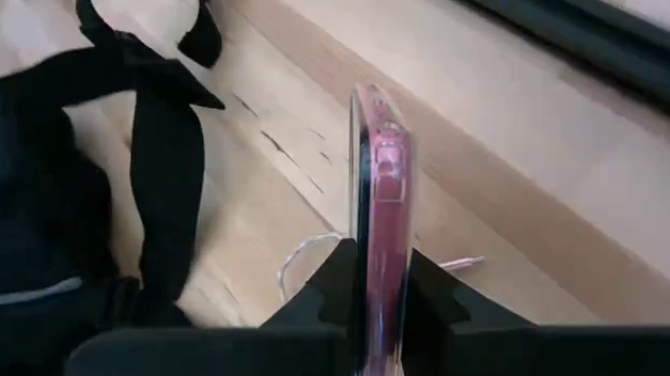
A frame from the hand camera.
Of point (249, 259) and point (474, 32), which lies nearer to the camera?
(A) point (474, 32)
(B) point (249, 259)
A
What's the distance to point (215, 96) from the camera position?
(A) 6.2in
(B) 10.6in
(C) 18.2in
B
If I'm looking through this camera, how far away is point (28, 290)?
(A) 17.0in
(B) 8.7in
B
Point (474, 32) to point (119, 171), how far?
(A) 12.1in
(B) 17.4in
A
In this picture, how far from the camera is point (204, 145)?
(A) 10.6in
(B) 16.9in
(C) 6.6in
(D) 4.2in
A
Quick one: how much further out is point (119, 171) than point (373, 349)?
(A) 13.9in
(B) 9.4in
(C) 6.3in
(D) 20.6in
B
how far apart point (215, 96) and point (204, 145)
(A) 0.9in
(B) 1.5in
B
